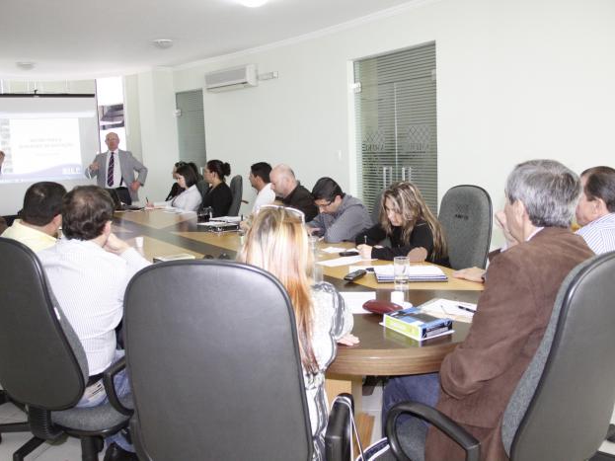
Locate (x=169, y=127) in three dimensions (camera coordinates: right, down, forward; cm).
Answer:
(-232, -172, 958)

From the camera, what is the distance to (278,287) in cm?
120

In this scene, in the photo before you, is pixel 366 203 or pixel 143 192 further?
pixel 143 192

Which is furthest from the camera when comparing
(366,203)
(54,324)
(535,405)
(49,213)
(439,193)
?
(366,203)

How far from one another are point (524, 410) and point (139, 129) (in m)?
9.80

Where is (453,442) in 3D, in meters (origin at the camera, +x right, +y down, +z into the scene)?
(0.38, 0.55, 1.50)

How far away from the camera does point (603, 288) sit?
4.13ft

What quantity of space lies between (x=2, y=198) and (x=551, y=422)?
386 inches

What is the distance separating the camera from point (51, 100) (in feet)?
31.3

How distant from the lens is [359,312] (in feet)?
6.76

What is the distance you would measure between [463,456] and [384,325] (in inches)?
20.5

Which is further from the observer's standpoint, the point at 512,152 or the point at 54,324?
the point at 512,152

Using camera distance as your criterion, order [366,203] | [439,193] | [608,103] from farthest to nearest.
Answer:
[366,203]
[439,193]
[608,103]

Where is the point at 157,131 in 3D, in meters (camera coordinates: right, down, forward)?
(-2.47, -1.63, 9.39)

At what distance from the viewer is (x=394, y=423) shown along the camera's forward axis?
161 cm

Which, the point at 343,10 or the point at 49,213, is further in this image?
the point at 343,10

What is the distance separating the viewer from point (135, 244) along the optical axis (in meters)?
3.78

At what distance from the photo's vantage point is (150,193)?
977cm

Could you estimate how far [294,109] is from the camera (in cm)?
726

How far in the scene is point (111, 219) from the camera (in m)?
2.18

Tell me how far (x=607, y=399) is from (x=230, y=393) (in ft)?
3.18

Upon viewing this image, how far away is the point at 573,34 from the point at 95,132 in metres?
7.93

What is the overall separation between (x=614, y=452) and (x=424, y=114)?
405 centimetres
